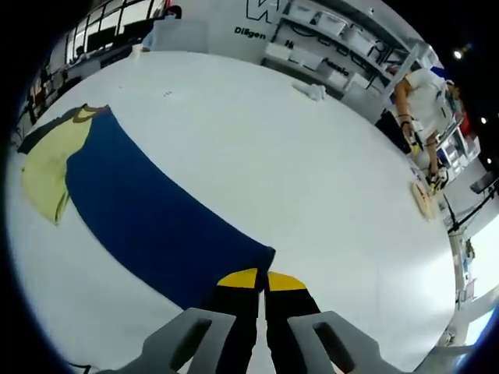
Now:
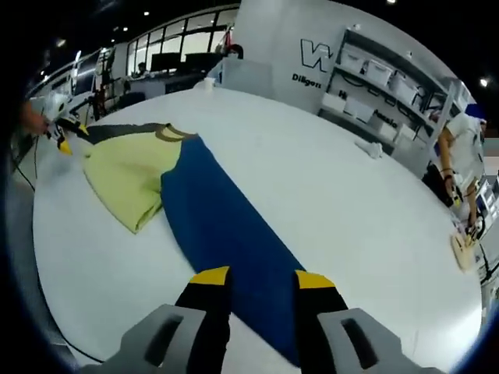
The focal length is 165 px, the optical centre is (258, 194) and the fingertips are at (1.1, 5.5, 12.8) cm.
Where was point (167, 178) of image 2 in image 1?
[72, 162]
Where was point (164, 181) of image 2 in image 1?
[69, 166]
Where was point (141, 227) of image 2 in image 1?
[59, 217]
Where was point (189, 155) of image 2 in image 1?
[96, 130]
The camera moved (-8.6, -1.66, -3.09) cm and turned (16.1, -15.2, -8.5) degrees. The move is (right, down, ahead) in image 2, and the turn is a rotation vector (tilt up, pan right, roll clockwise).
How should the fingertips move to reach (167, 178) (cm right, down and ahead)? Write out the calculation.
In image 1: (72, 162)
Lens distortion: too large to triangulate
Depth by eye ≈ 23.8 cm
Right of the camera ≈ -14.8 cm
Down from the camera ≈ -2.5 cm
From the fingertips = (right, down, depth) − fingertips = (-14.8, -2.5, 23.8) − (1.1, 5.5, 12.8) = (-15.9, -8.0, 11.0) cm
Between the fingers? no
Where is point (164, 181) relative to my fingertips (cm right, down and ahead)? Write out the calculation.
In image 1: (69, 166)
Lens distortion: too large to triangulate
Depth by eye ≈ 23.1 cm
Right of the camera ≈ -14.9 cm
Down from the camera ≈ -2.0 cm
From the fingertips = (right, down, depth) − fingertips = (-14.9, -2.0, 23.1) − (1.1, 5.5, 12.8) = (-16.0, -7.5, 10.3) cm
Between the fingers? no
